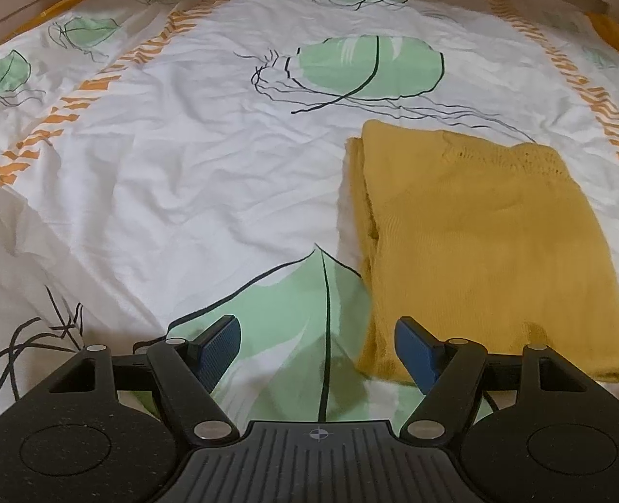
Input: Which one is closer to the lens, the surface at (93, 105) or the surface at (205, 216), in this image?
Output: Going with the surface at (205, 216).
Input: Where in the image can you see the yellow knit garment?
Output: (492, 247)
